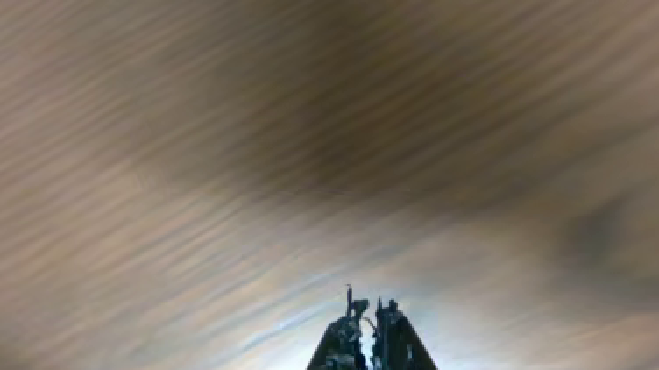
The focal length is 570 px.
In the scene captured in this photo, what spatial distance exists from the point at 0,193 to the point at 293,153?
0.10 meters

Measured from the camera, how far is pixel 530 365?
190 mm

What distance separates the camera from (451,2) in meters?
0.20

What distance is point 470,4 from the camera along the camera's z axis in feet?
0.65

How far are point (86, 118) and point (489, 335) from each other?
15.9 centimetres

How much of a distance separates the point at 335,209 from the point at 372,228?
1.4 centimetres

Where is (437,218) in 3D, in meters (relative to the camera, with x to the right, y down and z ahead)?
(0.037, 0.011, 0.194)

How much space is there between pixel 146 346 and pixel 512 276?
0.13 m

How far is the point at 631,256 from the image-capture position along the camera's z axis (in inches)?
7.46

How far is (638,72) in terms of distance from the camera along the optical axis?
192 millimetres

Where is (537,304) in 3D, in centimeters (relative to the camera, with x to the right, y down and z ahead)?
(7.0, 4.0, 19.1)

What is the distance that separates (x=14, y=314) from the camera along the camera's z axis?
0.663ft

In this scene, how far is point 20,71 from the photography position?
20.6 centimetres

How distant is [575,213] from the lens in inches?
7.53

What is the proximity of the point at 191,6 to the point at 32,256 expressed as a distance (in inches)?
4.11

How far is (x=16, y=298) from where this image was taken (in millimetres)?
202

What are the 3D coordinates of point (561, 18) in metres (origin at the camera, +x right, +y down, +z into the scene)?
(0.082, -0.059, 0.195)

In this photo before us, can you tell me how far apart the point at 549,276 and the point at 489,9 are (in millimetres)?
94
